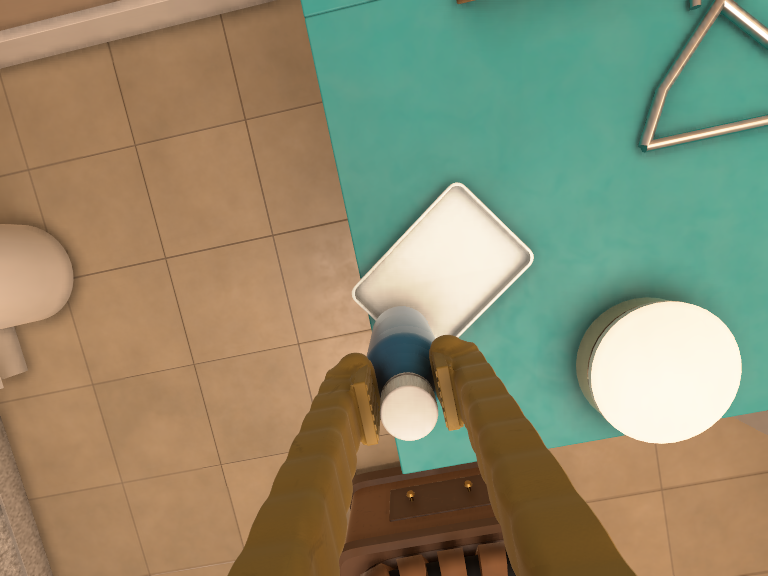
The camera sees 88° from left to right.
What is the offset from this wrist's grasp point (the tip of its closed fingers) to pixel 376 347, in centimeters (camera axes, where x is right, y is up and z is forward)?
(-1.7, 1.7, 1.6)

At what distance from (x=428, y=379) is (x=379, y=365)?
0.030 meters

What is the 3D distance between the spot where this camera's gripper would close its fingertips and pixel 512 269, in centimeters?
18.5

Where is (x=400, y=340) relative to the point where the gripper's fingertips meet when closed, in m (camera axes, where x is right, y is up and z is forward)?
(-0.002, 0.022, 0.011)

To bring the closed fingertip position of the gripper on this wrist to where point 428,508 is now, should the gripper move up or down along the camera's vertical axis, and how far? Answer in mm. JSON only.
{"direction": "down", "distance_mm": 477}

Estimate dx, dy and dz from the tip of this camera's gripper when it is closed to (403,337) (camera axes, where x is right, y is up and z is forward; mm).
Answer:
(0, 23, 13)

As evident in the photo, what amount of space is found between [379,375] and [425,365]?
0.027m

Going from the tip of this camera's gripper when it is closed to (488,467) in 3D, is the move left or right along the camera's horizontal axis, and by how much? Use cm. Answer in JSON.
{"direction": "right", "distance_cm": 1.9}

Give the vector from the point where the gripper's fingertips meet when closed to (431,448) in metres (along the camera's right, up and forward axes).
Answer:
(0.034, -0.103, 0.162)

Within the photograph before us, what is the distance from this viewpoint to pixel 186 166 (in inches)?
43.91

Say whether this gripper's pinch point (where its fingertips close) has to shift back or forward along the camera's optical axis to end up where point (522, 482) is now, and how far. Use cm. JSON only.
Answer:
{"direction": "back", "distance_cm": 12.9}

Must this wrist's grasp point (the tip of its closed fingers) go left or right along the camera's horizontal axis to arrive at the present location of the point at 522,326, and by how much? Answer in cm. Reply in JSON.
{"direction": "right", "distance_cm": 11.7}

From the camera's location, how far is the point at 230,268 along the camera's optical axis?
114.6cm

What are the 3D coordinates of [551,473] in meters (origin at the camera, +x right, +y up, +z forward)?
(0.042, -0.046, 0.100)

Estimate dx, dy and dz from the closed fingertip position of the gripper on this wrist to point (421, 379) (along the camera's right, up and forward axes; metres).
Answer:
(0.007, 0.007, -0.024)

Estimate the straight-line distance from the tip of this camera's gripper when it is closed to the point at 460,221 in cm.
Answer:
18.3

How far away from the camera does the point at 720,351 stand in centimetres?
33.0

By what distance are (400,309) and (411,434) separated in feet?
0.498

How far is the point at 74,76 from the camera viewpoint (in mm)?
1096

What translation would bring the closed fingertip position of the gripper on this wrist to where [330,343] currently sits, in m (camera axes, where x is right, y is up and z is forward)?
(-0.167, -0.108, 0.935)
